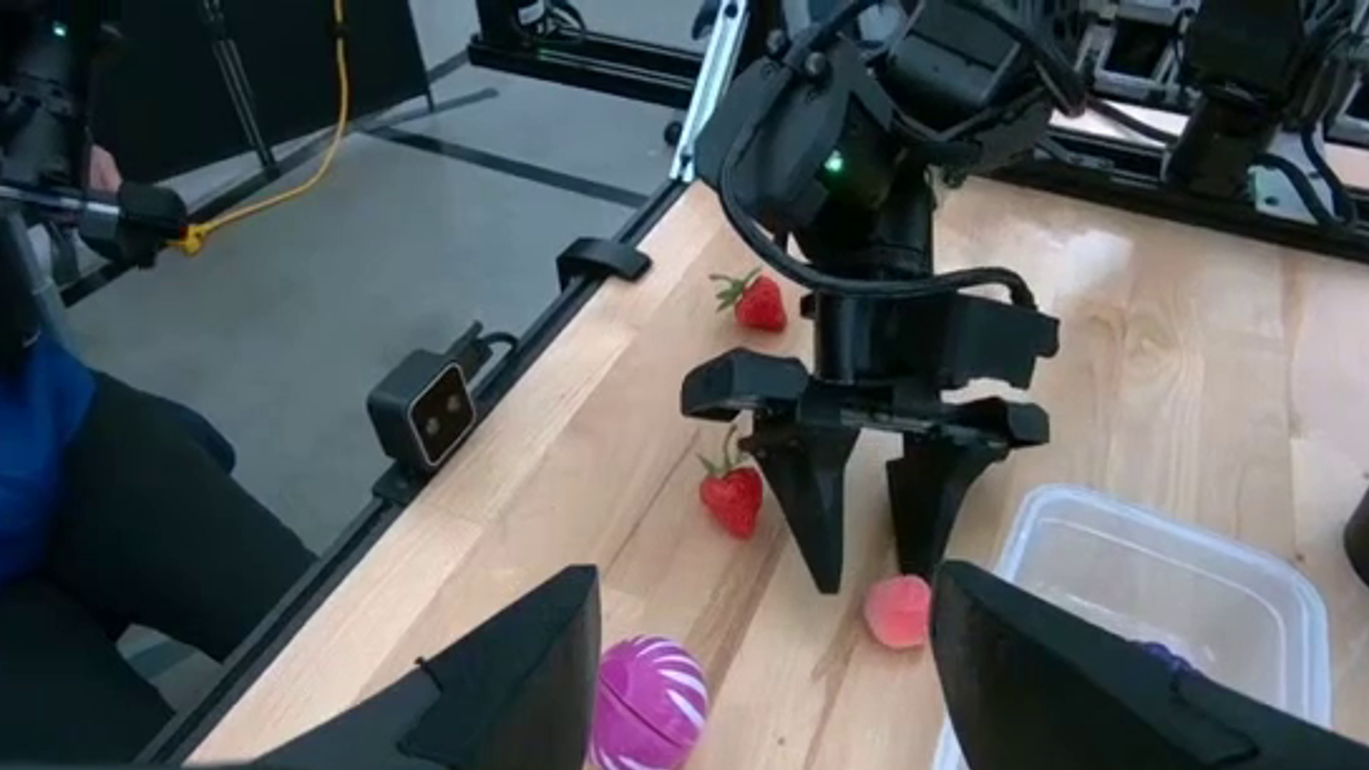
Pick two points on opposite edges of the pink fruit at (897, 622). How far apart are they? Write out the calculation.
Real size ≈ 3.1 cm
Edge pixels: (897, 577), (897, 647)
Apparent size = 647 − 577 = 70 px
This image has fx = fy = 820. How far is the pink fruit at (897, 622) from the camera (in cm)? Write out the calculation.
Depth = focal length × real size ÷ apparent size = 820 × 3.1 ÷ 70 = 36.3 cm
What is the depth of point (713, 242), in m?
0.58
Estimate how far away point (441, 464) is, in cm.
43.1
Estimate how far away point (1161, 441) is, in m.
0.45
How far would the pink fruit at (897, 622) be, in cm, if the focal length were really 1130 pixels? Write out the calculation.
Depth = focal length × real size ÷ apparent size = 1130 × 3.1 ÷ 70 = 50.0 cm
